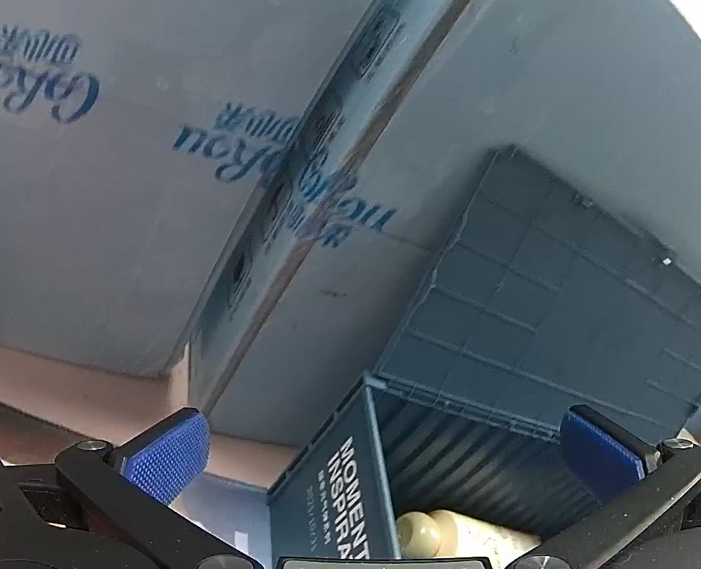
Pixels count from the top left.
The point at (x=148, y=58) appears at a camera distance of 16.3 centimetres.
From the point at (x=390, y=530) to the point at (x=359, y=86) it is 14.7 centimetres.
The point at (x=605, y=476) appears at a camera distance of 10.7 centimetres.
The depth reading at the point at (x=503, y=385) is 22.1 centimetres.
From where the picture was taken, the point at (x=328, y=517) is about 18.9 centimetres away.
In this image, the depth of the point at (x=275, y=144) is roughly 19.5 centimetres.
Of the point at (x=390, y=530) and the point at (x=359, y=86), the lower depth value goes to the point at (x=390, y=530).
